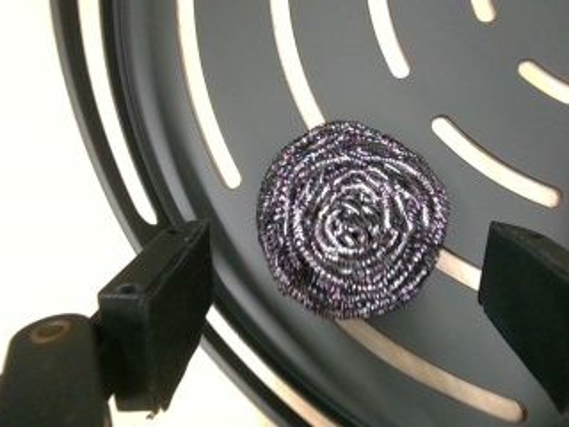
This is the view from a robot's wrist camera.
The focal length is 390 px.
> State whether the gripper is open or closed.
The gripper is open, with its fingers well apart.
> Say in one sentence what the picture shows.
The picture shows a coiled metal scourer lying on a dark slotted surface between two black gripper fingers.
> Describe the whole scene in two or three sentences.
A round, shiny metallic scourer rests on a dark, round-edged surface with curved slots cut through it. Two black gripper fingers reach in from the left and right sides, and a pale surface shows beyond the dark edge.
> Distance of the round steel-wool scourer at (352, 217) from the lens in cm?
~11.0 cm.
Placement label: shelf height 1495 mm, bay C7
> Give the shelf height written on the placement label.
1495 mm
